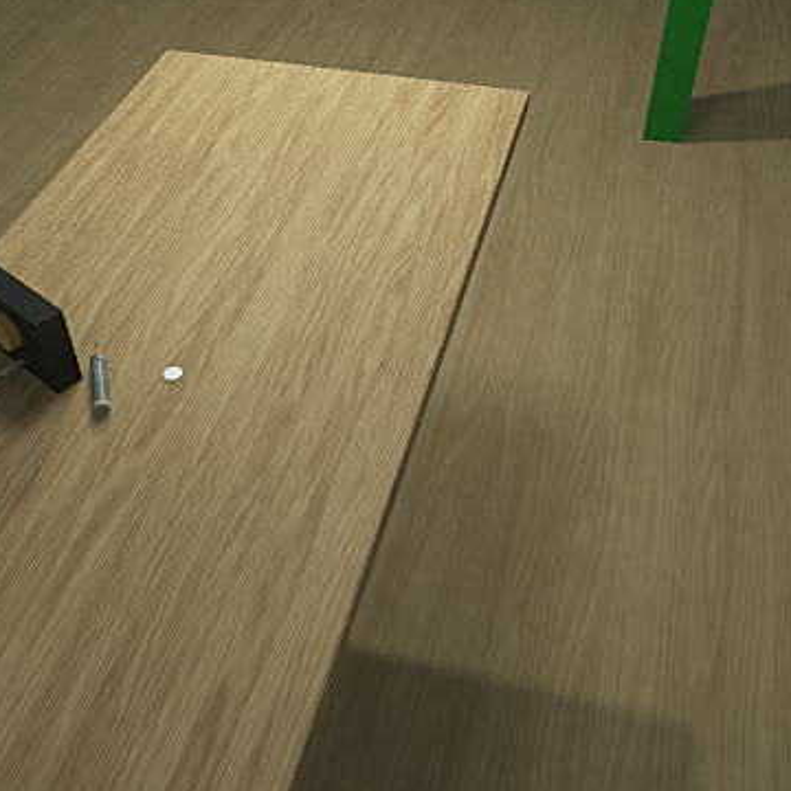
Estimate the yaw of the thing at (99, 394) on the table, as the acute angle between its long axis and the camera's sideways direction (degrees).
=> About 76 degrees.
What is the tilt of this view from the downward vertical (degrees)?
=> About 47 degrees.
